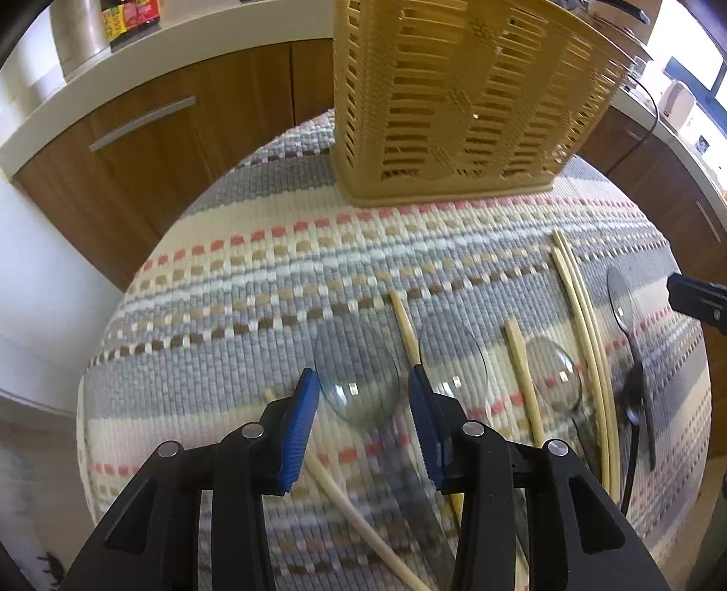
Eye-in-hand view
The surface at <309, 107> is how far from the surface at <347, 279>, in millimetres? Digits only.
251
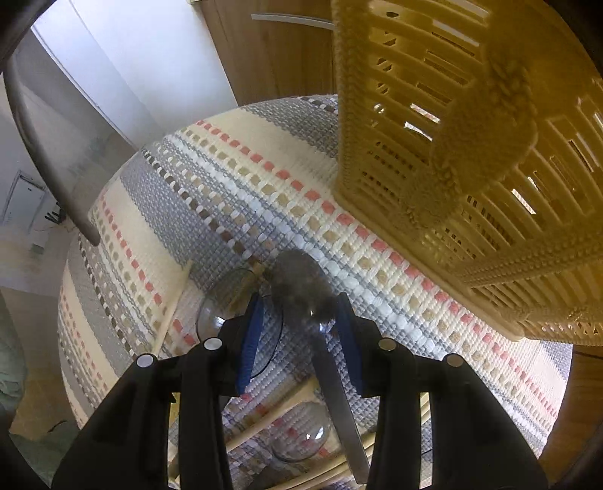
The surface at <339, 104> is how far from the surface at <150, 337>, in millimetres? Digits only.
181
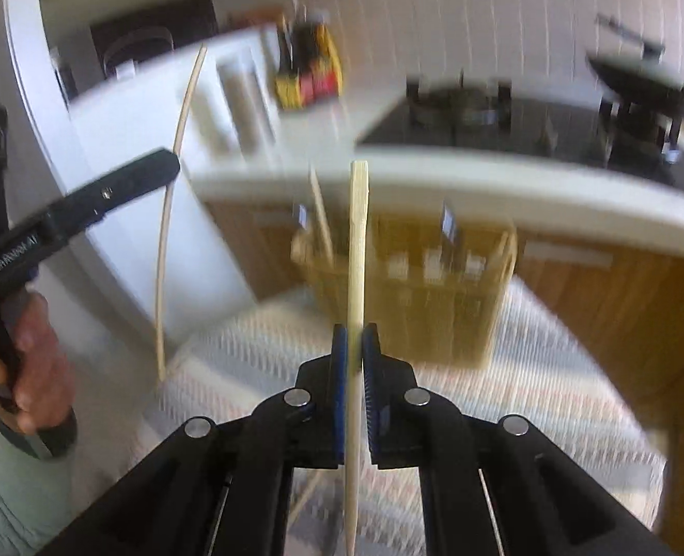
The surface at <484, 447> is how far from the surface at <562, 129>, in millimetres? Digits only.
599
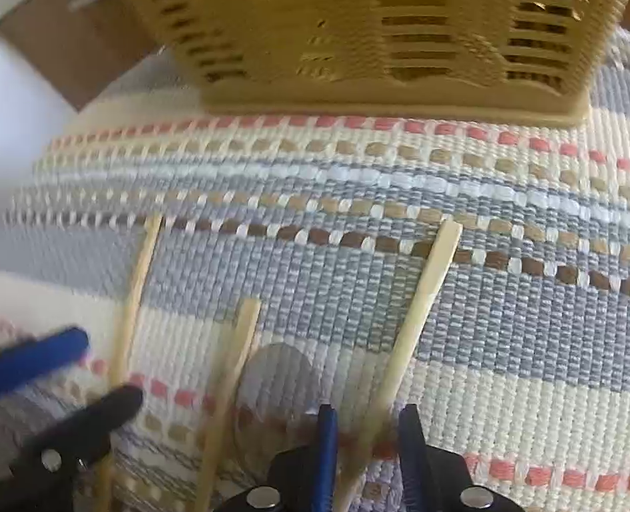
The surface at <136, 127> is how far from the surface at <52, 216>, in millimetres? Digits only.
72
